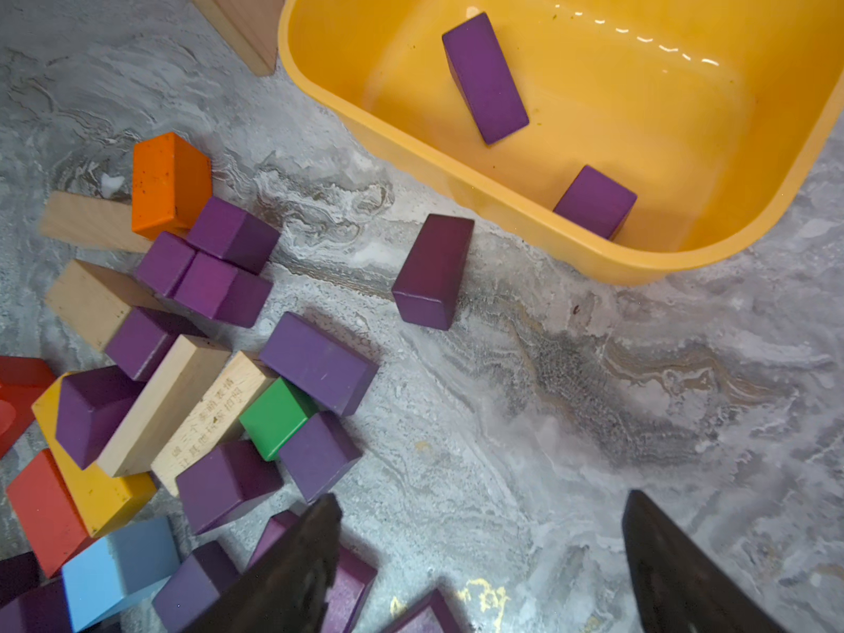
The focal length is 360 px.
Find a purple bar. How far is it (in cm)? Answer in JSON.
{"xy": [428, 284], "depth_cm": 18.7}
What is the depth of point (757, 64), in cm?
18.6
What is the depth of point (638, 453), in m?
0.17
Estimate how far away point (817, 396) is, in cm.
16.7
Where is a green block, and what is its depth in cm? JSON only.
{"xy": [280, 412], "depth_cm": 19.2}
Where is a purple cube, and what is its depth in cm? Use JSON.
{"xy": [477, 62], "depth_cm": 21.1}
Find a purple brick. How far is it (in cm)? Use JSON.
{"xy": [312, 359], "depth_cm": 19.6}
